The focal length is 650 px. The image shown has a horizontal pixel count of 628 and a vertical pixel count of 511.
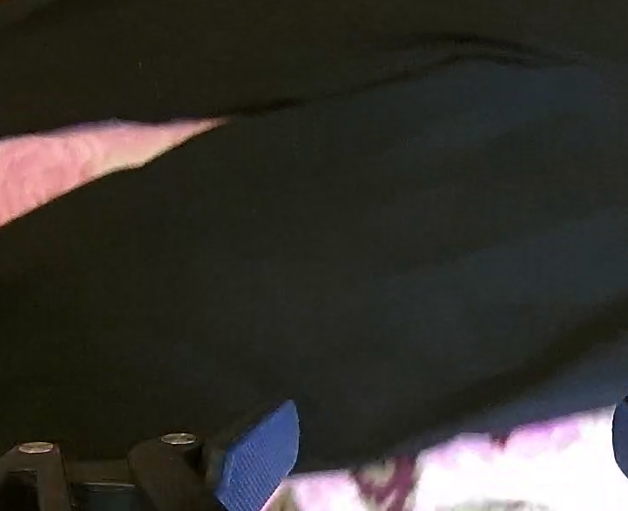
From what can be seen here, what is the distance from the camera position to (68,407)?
1.318 feet

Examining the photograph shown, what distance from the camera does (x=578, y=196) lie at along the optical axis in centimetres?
37.7

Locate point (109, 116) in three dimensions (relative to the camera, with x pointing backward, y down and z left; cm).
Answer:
(-49.8, -10.8, 16.7)

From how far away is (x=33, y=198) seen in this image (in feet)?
1.592

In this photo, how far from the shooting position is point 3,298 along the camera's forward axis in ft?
1.451

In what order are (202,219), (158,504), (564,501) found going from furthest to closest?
(202,219), (564,501), (158,504)

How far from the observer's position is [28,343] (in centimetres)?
42.3

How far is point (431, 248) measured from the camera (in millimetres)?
392

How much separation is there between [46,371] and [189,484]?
1.214ft

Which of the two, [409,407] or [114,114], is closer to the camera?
[409,407]

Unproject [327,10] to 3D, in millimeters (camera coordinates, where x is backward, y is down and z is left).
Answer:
(-491, -192, -5)

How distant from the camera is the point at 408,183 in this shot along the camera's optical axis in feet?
1.346

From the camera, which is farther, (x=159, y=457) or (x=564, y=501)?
(x=564, y=501)

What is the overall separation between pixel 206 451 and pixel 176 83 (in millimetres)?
439

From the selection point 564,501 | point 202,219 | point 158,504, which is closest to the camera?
point 158,504

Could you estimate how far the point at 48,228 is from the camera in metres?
0.461

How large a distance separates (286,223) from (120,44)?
0.245m

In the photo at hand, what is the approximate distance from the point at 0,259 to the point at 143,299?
135 millimetres

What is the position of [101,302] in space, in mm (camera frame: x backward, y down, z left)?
(-426, 31, 145)

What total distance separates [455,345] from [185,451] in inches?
11.46

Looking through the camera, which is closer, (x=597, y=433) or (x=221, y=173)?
(x=597, y=433)

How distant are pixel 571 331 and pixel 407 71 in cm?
21.3

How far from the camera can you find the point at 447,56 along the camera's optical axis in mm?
441
